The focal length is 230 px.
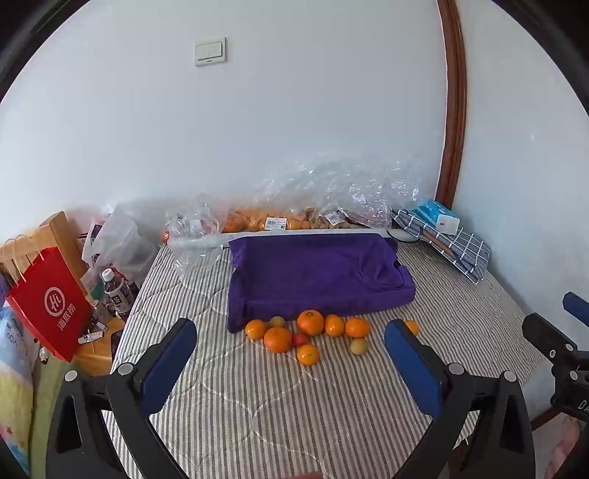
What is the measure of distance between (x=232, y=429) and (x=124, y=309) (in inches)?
16.30

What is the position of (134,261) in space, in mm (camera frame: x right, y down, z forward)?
(-462, 15, 550)

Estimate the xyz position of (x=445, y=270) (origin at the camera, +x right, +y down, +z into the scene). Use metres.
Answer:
(0.391, 0.036, 0.476)

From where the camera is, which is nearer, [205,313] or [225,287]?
[205,313]

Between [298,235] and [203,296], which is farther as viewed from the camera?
[298,235]

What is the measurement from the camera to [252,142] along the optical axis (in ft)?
1.83

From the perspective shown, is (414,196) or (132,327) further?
(414,196)

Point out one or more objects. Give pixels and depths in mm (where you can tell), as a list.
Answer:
- purple towel [317, 278]: 451 mm
- bottle [114, 287]: 412 mm
- small red fruit [299, 339]: 322 mm
- striped worktop [280, 416]: 237 mm
- red paper bag [48, 302]

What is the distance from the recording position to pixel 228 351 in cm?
31.9

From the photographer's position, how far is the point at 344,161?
23.79 inches

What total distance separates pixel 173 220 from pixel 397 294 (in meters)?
0.52

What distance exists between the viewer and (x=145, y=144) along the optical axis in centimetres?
49.7

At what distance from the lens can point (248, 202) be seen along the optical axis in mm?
631

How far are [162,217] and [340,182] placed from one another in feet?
1.82

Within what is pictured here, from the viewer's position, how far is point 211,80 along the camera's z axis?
1.445ft

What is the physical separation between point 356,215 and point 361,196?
0.07m

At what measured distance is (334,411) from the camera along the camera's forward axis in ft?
0.79

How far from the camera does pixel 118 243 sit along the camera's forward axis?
1.608ft
